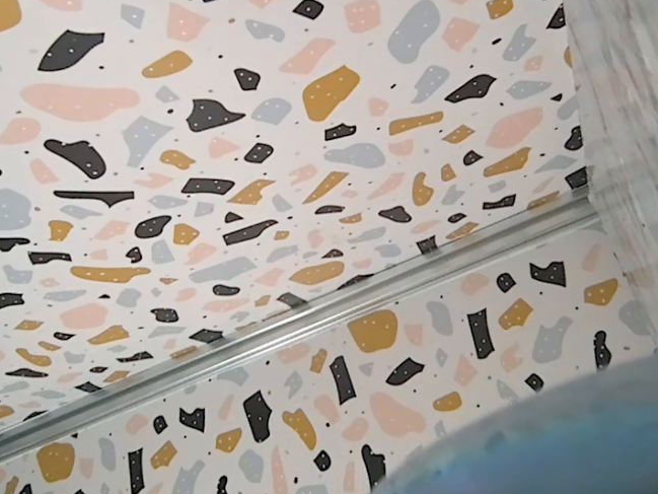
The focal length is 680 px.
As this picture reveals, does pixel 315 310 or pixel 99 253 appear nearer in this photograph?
pixel 99 253

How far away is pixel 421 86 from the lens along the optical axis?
1.809 feet

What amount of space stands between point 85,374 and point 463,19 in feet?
2.246

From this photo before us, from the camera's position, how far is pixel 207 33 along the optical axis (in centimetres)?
45.0

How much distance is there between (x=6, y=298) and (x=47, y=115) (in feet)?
0.947

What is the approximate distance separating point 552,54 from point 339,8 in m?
0.204

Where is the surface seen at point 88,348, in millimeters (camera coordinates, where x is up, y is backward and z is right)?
(-112, -859, -290)

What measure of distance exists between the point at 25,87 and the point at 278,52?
6.69 inches

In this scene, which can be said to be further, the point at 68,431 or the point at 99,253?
the point at 68,431

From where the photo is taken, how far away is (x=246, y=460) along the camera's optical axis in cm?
91.2

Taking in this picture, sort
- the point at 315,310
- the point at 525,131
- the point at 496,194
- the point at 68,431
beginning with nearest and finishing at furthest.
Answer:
the point at 525,131, the point at 496,194, the point at 315,310, the point at 68,431

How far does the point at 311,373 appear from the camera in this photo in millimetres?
903

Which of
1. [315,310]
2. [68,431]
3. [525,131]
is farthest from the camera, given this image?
[68,431]

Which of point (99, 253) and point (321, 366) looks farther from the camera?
point (321, 366)

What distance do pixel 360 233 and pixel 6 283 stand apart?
1.178ft

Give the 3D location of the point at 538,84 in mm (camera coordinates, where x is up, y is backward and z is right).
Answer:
(134, -583, 185)

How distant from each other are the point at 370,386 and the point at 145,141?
453 mm

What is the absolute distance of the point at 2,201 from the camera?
1.859 ft

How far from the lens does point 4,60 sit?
0.435 metres

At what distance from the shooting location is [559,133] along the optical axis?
66.8cm

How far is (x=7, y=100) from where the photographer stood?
1.533 ft

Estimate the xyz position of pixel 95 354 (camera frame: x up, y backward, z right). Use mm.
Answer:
(-122, -881, -289)

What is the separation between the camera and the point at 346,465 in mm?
859
